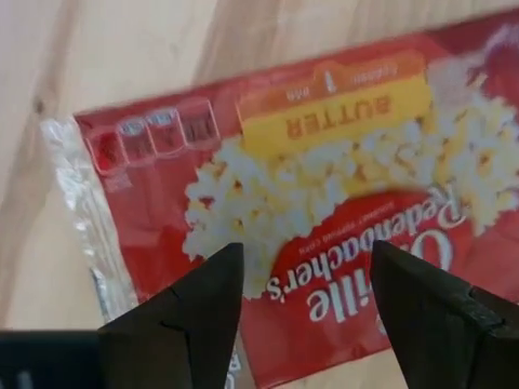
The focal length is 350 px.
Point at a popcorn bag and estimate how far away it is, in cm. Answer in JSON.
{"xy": [386, 141], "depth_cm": 11.5}
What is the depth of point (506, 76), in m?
0.12
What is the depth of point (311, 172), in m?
0.11
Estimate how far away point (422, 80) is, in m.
0.12
